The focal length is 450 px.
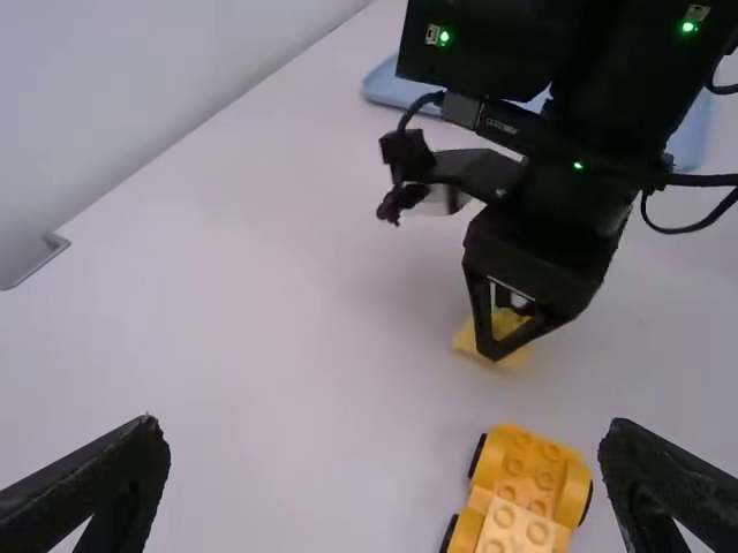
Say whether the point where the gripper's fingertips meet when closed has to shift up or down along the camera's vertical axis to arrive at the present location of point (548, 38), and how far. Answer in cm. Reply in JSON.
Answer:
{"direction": "up", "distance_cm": 12.2}

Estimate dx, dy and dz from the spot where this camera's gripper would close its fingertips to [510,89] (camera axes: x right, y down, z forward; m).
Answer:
(0.052, -0.111, 0.084)

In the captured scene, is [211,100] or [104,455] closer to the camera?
[104,455]

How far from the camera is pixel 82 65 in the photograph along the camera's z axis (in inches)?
16.62

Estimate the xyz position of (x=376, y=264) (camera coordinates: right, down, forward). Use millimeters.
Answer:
(-2, -14, 374)

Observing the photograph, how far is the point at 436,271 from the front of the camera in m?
0.365

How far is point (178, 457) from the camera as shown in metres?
0.275

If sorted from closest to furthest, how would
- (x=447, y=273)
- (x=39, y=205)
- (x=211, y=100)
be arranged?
(x=447, y=273), (x=39, y=205), (x=211, y=100)

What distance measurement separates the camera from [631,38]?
16.2 centimetres

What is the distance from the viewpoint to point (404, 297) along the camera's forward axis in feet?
1.146

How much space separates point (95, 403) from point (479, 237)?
27.3cm

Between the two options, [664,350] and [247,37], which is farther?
[247,37]

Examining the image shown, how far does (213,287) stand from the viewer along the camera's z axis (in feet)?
1.193

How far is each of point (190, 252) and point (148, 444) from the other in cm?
32.9

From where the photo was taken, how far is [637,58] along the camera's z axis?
164 millimetres

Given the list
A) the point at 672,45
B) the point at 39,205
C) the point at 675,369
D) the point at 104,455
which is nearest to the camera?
the point at 104,455

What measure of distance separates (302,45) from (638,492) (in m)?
0.752

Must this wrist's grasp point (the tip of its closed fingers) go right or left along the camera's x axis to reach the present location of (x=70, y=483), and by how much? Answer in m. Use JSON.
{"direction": "left", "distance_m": 0.047}

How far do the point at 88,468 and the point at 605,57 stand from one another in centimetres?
20.2

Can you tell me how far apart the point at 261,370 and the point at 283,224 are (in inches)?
5.88

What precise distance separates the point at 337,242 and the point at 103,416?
0.703ft

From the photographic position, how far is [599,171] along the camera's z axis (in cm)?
19.2

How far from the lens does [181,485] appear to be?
10.40 inches

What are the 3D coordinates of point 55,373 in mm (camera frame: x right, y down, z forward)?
(-230, 66, 317)

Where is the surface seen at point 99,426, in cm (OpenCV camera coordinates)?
(-18.1, 9.5, 28.9)

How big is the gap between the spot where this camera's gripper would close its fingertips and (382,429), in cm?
19.7
